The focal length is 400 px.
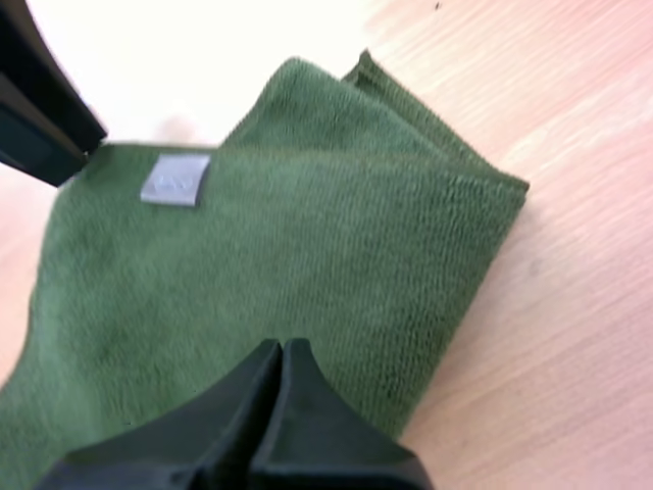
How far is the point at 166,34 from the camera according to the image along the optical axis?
273 millimetres

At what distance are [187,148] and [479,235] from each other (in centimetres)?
14.2

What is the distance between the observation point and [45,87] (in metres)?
0.18

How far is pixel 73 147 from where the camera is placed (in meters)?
0.19

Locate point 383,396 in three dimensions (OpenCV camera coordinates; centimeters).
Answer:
(1.7, 5.0, 13.2)

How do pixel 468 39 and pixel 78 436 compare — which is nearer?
pixel 78 436

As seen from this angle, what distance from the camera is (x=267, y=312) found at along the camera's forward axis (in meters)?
0.15

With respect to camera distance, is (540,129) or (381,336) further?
(540,129)

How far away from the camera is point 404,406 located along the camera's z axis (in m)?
0.13

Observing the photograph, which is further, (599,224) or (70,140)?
(70,140)

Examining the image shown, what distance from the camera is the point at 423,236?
14.4 centimetres

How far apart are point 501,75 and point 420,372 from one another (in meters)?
0.15

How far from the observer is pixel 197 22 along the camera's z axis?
0.27m

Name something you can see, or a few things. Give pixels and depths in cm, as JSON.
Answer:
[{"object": "towel", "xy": [286, 235], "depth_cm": 15.4}]

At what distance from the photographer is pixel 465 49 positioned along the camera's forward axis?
0.676 ft

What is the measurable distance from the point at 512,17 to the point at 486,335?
0.539ft

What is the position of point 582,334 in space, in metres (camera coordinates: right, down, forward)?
(0.099, 0.034, 0.154)

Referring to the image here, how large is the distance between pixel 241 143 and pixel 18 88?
9.8 cm
